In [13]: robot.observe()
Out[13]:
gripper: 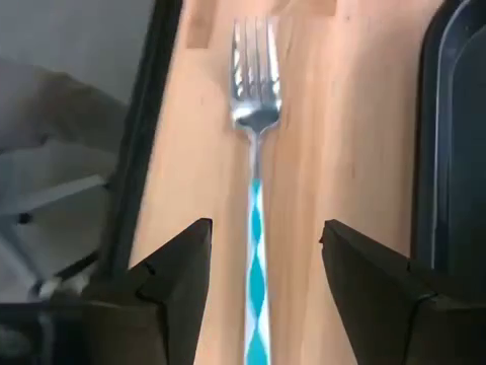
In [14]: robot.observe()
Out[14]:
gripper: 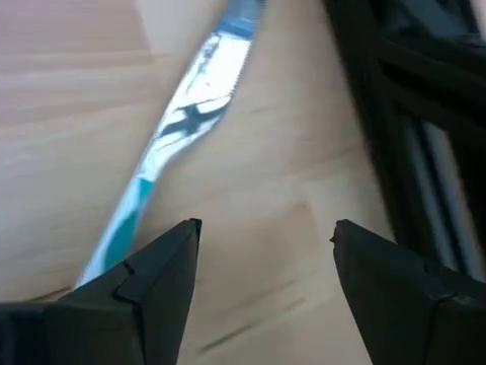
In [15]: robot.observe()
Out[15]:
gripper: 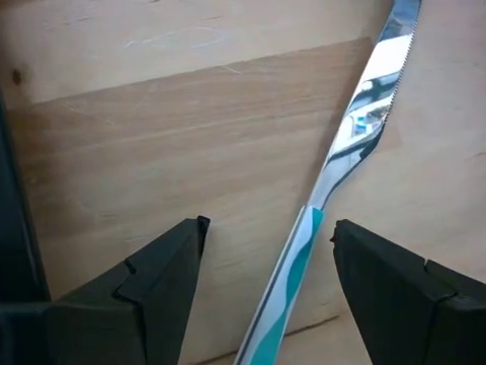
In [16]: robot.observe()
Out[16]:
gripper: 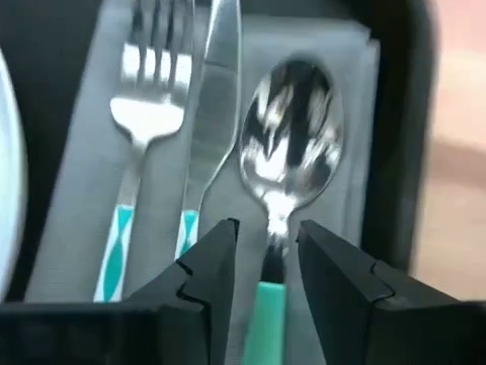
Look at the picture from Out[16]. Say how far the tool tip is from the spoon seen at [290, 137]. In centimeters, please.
4.1 centimeters

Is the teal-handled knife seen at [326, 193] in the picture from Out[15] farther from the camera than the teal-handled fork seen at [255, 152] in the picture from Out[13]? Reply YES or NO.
NO

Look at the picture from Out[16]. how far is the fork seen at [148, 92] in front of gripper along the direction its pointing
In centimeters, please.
4.4 centimeters

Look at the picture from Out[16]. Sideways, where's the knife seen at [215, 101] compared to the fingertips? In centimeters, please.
left: 2.2 centimeters

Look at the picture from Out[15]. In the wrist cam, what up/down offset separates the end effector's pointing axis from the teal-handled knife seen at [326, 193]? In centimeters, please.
up: 1.6 centimeters

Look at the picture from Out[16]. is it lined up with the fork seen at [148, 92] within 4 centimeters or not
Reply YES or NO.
NO

